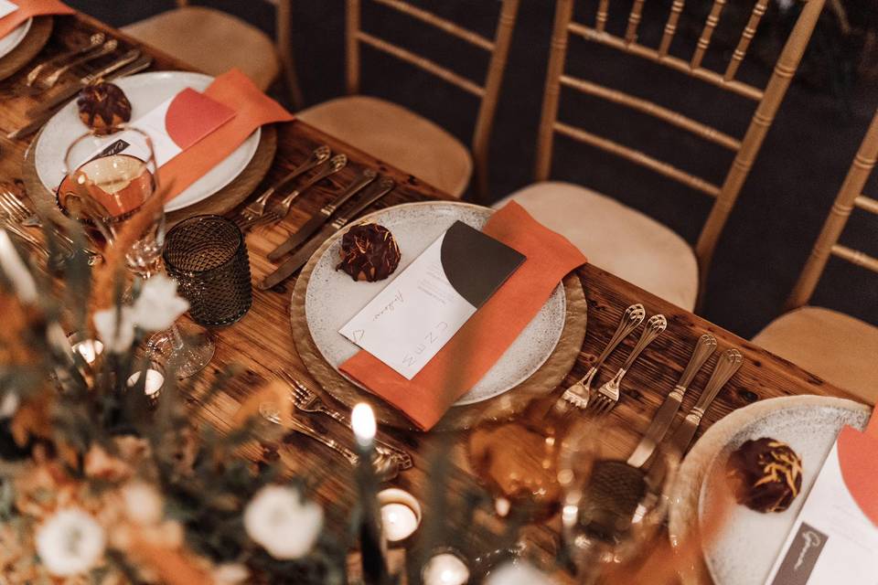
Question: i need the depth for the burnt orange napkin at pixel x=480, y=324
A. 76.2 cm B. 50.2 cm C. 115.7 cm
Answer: C.

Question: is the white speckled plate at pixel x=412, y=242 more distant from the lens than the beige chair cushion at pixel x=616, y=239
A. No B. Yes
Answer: A.

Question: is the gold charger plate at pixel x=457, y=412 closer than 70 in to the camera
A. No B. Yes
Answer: B.

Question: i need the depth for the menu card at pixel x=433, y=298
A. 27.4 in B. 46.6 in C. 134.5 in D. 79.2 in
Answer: B.

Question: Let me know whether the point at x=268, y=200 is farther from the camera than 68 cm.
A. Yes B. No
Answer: A.

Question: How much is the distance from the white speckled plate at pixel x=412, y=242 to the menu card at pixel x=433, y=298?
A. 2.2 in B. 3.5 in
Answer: B.

